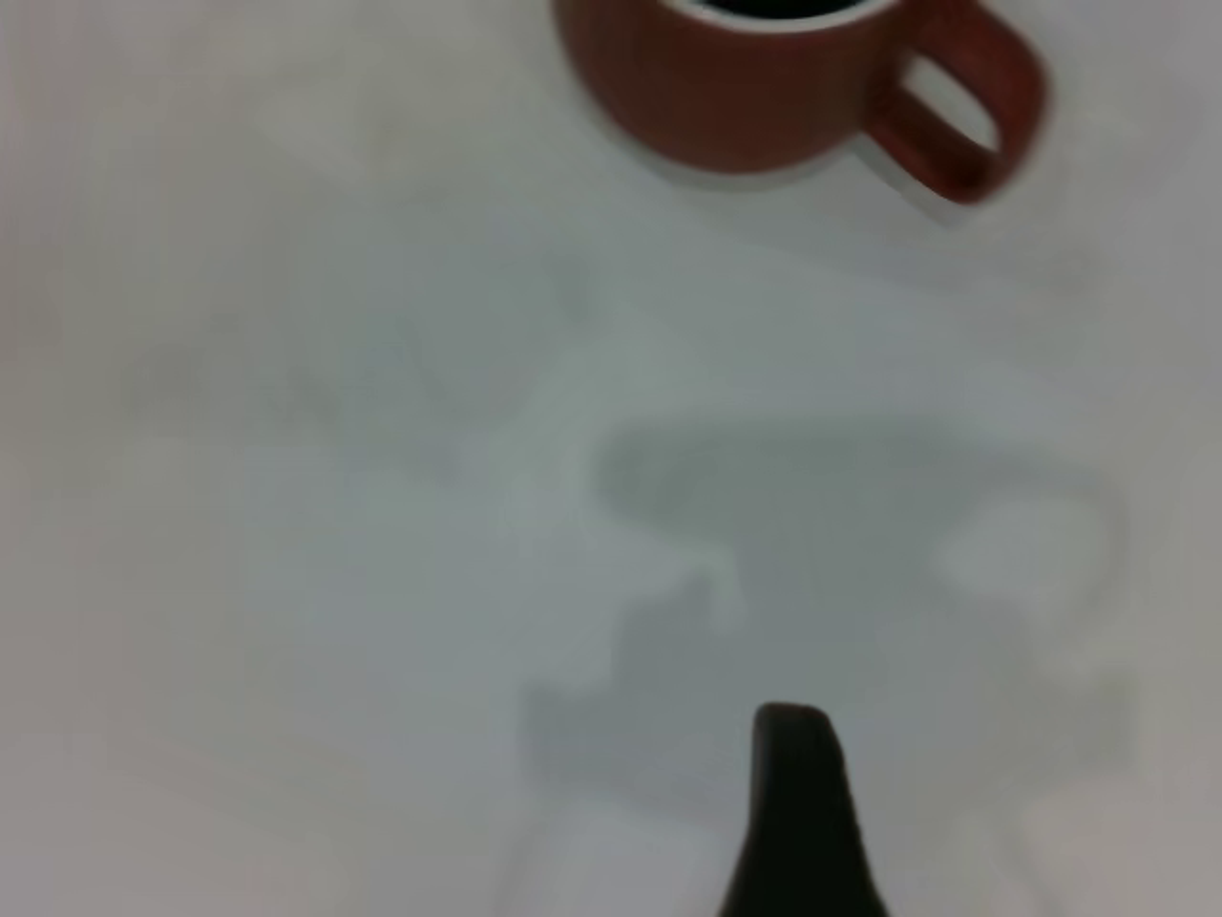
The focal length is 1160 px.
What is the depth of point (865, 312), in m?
0.327
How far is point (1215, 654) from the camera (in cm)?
33.0
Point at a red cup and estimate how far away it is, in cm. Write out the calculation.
Location: (722, 90)
Endpoints: (600, 102), (1045, 102)
Span in pixels = 1045 - 600 = 445 px
Real span ~ 11.3 cm
Depth = focal length * real span / span in pixels = 1160 * 11.3 / 445 = 29.5 cm
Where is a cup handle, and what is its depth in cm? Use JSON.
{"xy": [969, 42], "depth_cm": 27.8}
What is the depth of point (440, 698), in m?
0.316
